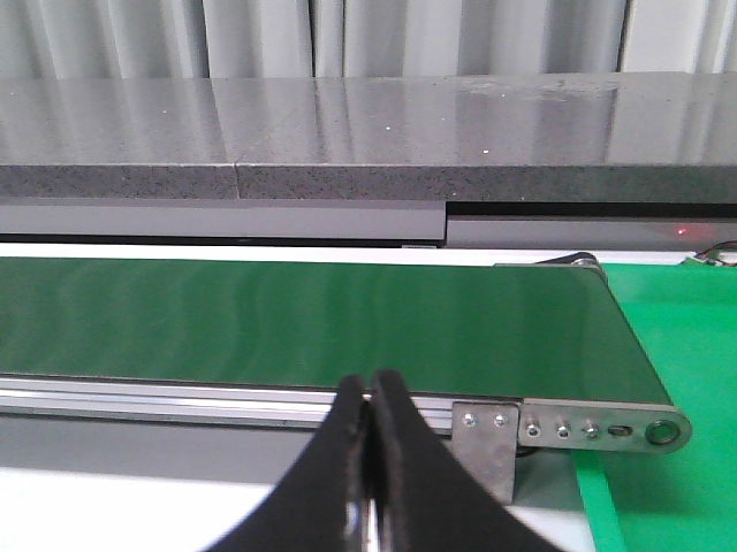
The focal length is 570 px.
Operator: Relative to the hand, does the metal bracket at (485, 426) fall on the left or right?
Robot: I'm going with right.
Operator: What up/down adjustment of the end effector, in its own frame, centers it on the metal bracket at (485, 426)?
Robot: It's 112 mm down in the gripper's frame.
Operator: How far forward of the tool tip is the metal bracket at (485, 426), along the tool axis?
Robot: 149 mm forward.
